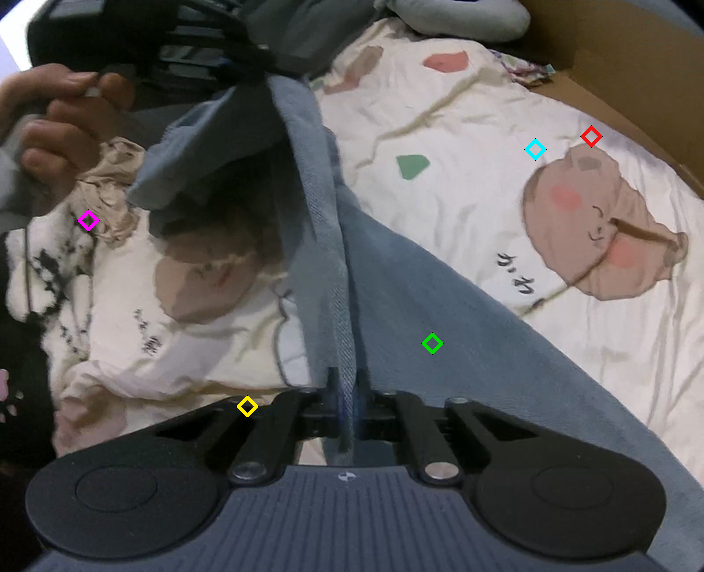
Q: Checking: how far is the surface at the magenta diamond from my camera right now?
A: About 18.5in.
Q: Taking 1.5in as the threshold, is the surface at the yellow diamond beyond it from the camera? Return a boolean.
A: True
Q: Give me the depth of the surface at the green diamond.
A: About 9.5in.
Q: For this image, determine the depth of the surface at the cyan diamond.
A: About 12.4in.
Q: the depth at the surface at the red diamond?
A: About 11.8in.
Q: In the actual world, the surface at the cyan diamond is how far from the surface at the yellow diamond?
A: About 15.7in.
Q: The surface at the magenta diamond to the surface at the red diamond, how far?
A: About 32.9in.
